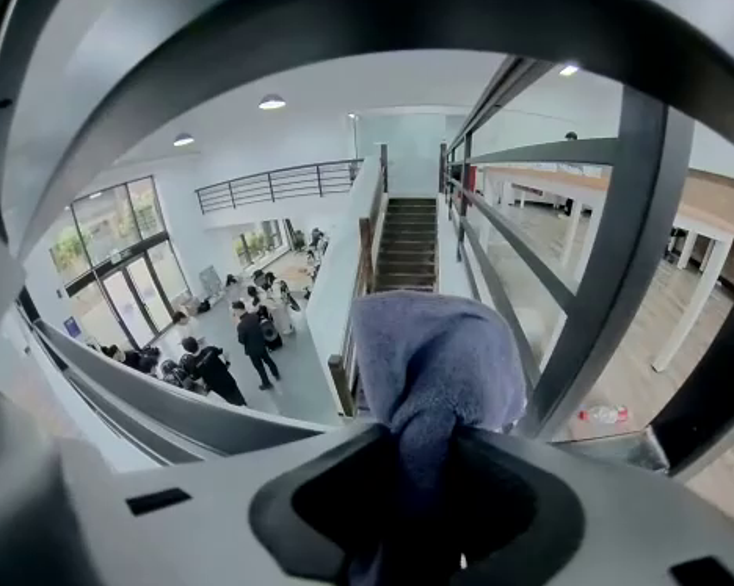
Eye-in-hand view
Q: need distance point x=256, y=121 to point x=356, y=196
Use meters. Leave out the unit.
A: 4.6
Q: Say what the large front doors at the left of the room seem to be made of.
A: Glass with dark frames
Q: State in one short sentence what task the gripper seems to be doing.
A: The gripper seems to be holding or carrying a bluish-grey cloth near a staircase.
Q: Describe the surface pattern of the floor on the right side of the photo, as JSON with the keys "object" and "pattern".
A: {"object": "floor on the right", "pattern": "wood-grain planks"}
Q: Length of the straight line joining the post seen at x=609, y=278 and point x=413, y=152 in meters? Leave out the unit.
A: 7.6
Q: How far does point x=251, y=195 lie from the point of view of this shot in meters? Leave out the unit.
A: 6.8
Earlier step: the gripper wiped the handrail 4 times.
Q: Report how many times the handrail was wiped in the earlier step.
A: 4 times
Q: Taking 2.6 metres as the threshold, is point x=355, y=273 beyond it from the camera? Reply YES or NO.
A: YES.
